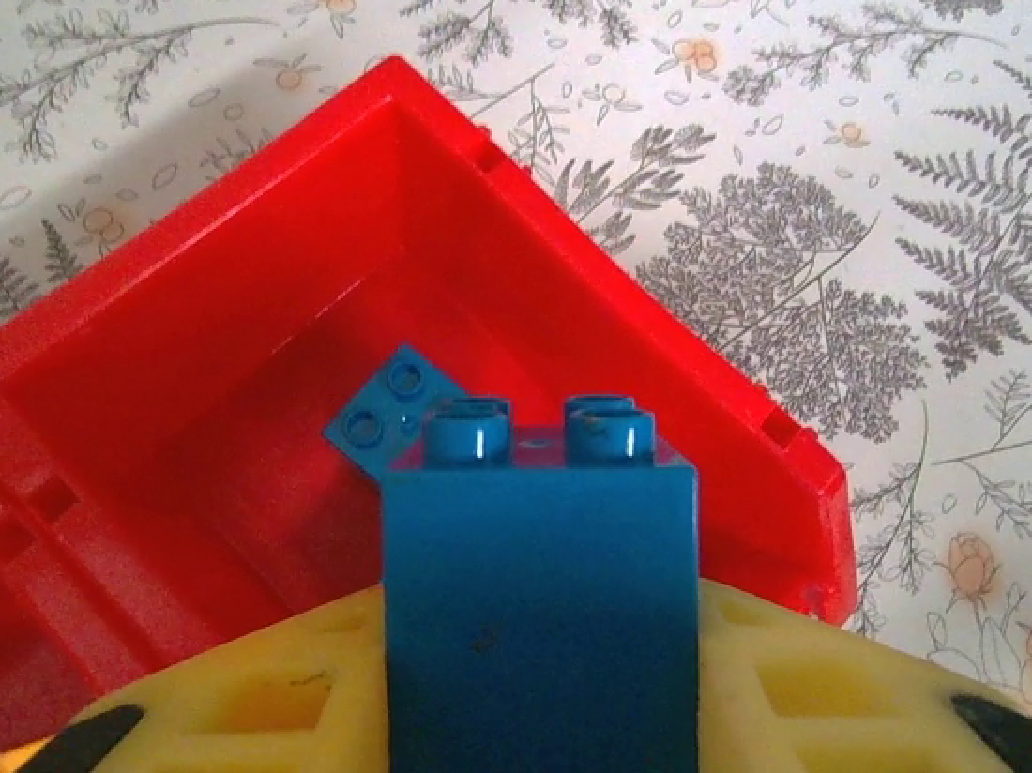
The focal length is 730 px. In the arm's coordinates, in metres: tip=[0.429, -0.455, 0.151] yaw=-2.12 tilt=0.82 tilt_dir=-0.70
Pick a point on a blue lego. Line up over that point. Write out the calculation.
Blue lego: pixel (539, 545)
Spot straight below the gripper: (545, 621)
Error right in the image ≈ -0.005 m
Error up in the image ≈ 0.008 m
Image right, in the arm's axes = (cos(yaw), sin(yaw)) = (cos(-2.12), sin(-2.12)) = (-0.522, -0.853)
Image up, in the arm's axes = (-sin(yaw), cos(yaw)) = (0.853, -0.522)
Move = error right × image right + error up × image up = -0.005 × (-0.522, -0.853) + 0.008 × (0.853, -0.522) = (0.009, 0.000) m
New position = tip + move = (0.429, -0.455) + (0.009, 0.000) = (0.438, -0.455) m
Distance to move = √(0.009² + 0.000²) = 0.009 m
Already lined up (within 0.02 m)? 0.009 < 0.02, so yes
